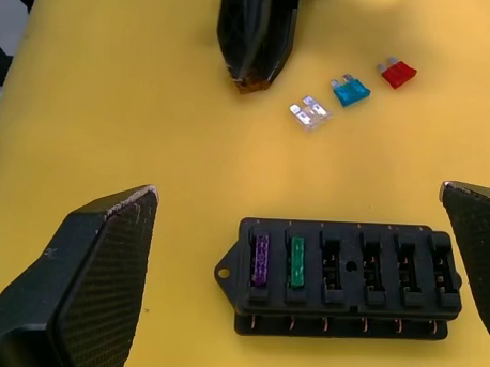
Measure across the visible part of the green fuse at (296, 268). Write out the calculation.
Actual size ≈ 1.9 cm
Edges: (296, 287), (297, 238)
Apparent size = √((297 − 296)² + (287 − 238)²) = 49 px
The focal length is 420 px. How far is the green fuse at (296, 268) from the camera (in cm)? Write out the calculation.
Distance from the camera = focal length × actual size / apparent size = 420 × 1.9 / 49 = 16.3 cm
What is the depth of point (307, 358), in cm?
17.7
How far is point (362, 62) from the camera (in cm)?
25.4
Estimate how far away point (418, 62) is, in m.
0.26
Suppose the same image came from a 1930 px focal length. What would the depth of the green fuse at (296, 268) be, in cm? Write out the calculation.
Distance from the camera = focal length × actual size / apparent size = 1930 × 1.9 / 49 = 74.8 cm
